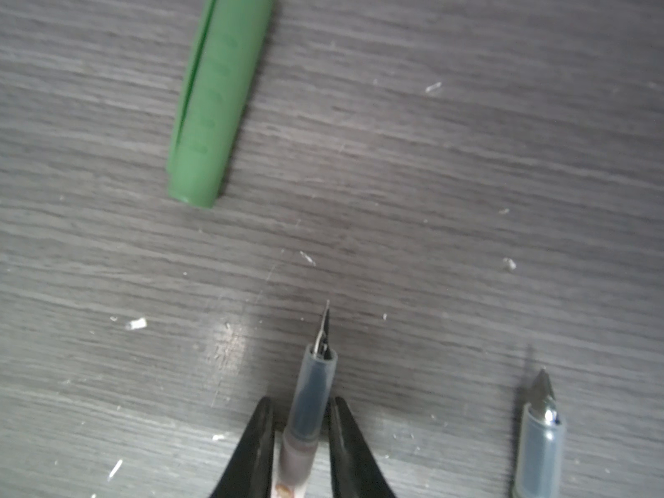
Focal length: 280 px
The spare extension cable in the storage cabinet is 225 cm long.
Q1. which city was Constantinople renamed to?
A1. Istanbul

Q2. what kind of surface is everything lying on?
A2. It's a grey-brown surface with a wood-grain look, with small pale flecks scattered over it.

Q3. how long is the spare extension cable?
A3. The spare extension cable is 225 cm long.

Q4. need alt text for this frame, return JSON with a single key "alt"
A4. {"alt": "Wrist camera view of a green plastic piece and two pen-like tips on a wood-grain surface, with dark gripper fingers at the bottom"}

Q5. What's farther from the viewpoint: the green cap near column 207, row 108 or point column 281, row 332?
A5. Point column 281, row 332.

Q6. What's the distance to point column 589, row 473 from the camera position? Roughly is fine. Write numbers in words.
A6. Ten centimetres.

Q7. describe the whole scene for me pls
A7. A camera looks down on a grey-brown wood-grain surface dotted with small pale specks. A green plastic piece that looks like a pen cap is at the upper left, and two translucent pen-like pieces with metal tips point upward from the lower part of the view. Two dark gripper fingers sit on either side of the one nearer the middle.

